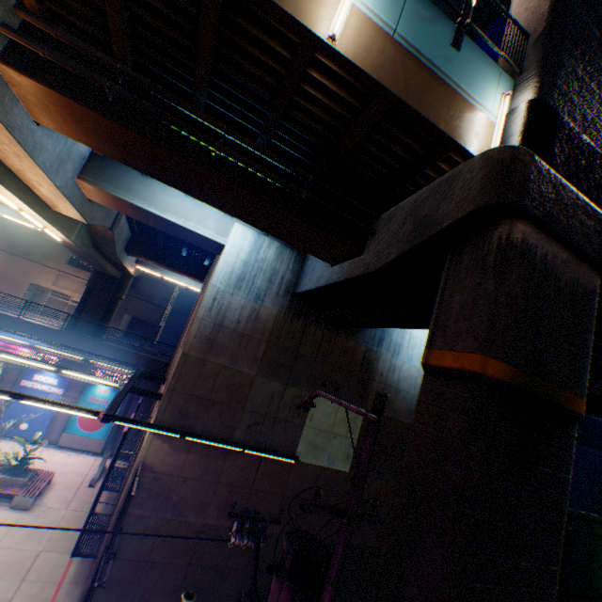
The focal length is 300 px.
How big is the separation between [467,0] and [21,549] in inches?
879

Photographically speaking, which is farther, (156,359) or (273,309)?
(156,359)

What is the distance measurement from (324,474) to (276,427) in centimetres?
342

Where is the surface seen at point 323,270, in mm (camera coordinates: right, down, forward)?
(875, -1210, 11914)

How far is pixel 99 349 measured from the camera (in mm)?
21172

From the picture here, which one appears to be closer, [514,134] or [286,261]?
[514,134]

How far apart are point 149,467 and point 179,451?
3.66 ft

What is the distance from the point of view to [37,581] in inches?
418

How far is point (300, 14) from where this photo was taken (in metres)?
5.14

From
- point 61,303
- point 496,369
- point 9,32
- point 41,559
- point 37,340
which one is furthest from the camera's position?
point 61,303

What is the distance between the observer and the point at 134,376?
13.8m

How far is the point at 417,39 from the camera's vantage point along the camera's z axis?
609 cm

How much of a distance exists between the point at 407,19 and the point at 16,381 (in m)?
26.7

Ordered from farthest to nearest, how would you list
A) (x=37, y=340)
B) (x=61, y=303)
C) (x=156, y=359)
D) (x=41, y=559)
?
(x=61, y=303), (x=156, y=359), (x=37, y=340), (x=41, y=559)

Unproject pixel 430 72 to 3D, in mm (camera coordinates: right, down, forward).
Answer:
(2670, -4710, 6215)

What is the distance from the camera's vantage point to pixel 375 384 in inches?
611

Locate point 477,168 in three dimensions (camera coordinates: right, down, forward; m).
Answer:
(3.65, -2.74, 6.23)

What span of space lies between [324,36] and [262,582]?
18183 millimetres

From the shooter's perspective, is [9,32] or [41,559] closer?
[9,32]

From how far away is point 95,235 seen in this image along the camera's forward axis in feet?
60.9

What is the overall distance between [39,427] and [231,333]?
16826 mm

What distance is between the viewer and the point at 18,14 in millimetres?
6246

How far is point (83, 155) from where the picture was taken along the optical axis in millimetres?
11047
